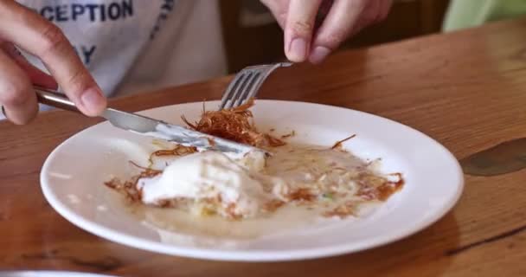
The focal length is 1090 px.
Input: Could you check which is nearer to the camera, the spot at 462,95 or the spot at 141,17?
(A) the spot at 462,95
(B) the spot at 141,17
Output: (A)
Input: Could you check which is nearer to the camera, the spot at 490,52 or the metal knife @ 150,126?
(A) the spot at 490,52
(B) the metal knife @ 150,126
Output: (B)
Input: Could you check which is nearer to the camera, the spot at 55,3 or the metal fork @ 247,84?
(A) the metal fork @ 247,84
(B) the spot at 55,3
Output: (A)
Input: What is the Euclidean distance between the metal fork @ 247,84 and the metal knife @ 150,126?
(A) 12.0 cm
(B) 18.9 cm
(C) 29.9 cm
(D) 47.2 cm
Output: (A)
